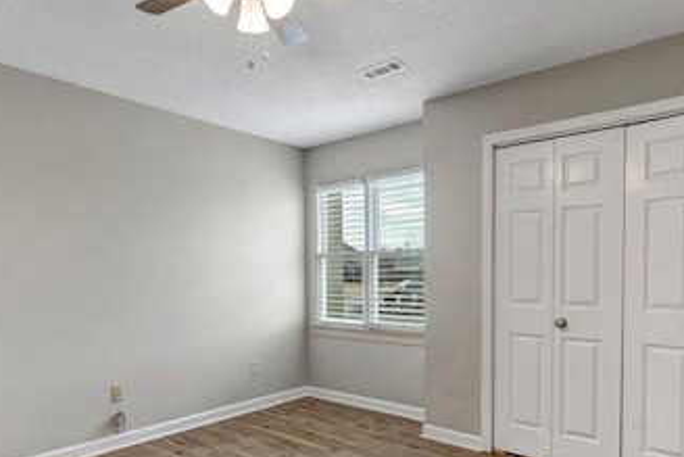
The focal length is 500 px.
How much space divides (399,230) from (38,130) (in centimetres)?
274

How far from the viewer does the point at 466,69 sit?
3.23m

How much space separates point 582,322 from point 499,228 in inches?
31.7

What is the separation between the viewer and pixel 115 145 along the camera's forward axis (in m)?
3.71

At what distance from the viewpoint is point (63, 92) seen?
11.4 feet

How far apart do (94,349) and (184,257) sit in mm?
962

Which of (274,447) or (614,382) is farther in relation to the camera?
(274,447)

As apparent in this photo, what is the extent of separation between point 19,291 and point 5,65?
137cm

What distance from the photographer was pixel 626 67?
291 centimetres

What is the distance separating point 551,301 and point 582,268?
0.91 feet

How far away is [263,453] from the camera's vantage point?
328 cm

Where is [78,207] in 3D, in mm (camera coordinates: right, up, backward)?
(-1770, 109, -3460)

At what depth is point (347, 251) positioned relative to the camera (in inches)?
188

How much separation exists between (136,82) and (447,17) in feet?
6.74

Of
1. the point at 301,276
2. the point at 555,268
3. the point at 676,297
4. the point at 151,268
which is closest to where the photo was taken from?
the point at 676,297

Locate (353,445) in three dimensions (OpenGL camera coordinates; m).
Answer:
(0.09, -1.57, -3.42)

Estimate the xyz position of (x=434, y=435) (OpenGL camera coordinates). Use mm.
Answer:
(686, -1532, -3494)

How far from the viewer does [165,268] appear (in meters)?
3.90

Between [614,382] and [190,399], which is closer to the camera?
[614,382]

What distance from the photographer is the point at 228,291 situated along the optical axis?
4.32m

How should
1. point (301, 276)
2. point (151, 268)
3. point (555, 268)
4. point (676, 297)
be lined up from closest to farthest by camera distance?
point (676, 297) → point (555, 268) → point (151, 268) → point (301, 276)

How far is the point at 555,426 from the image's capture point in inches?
117

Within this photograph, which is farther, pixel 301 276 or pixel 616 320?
pixel 301 276
